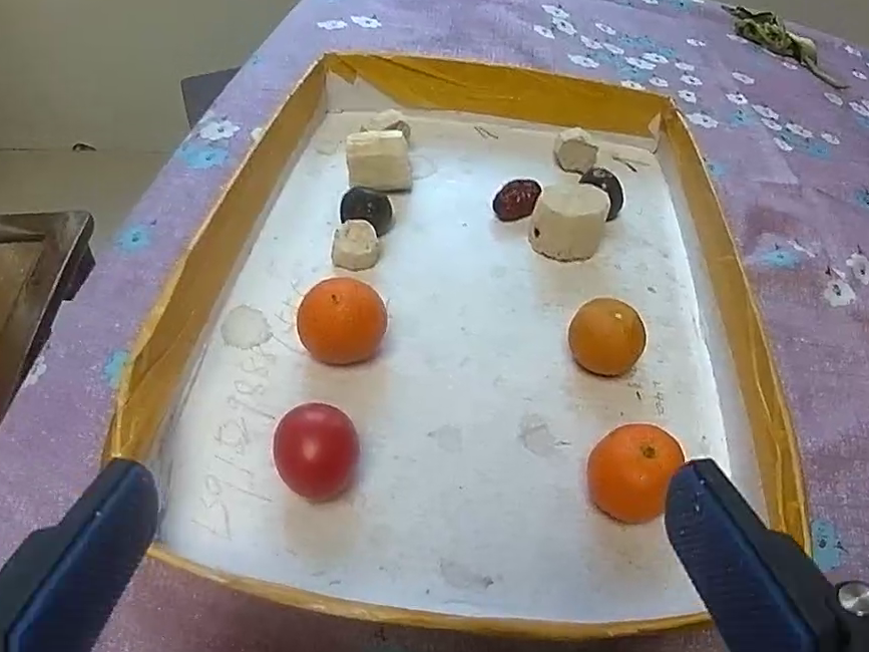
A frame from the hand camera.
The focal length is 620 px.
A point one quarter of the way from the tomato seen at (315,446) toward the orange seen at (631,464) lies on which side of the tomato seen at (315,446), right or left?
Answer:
right
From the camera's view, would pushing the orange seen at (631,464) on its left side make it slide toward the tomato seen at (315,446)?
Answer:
no
